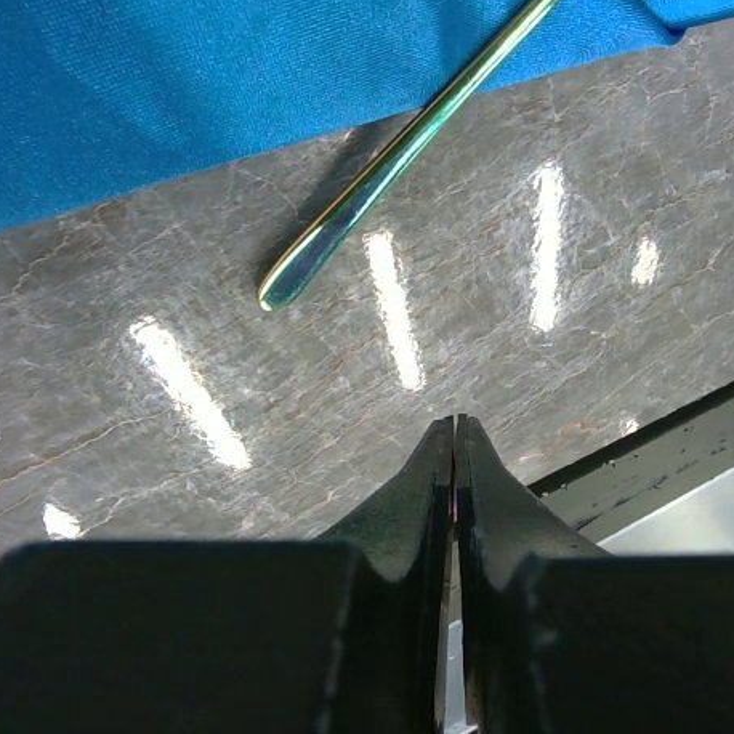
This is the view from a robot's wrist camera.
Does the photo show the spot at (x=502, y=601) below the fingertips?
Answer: yes
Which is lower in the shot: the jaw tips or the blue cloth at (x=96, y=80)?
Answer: the jaw tips
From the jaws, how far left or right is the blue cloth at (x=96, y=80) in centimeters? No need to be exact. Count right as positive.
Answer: -5
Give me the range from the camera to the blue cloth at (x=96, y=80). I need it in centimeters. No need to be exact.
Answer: 10
